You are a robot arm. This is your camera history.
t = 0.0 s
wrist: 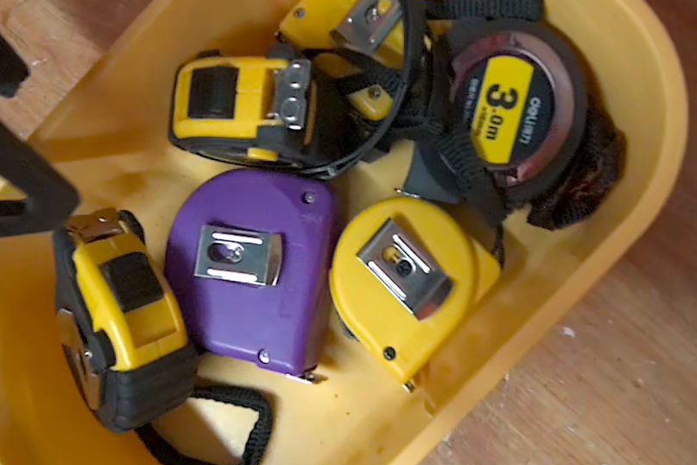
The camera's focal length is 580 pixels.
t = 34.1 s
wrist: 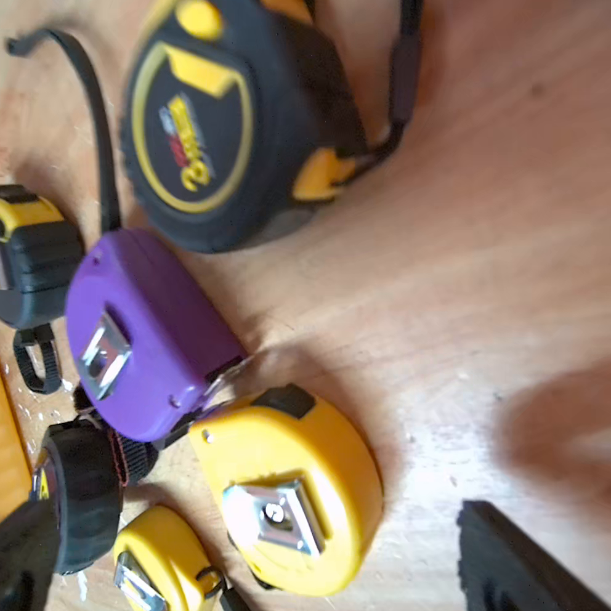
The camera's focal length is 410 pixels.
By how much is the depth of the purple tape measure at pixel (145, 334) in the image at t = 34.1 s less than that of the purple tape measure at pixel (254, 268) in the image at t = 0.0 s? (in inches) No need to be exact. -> 3
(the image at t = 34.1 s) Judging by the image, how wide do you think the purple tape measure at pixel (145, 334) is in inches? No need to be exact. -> 2
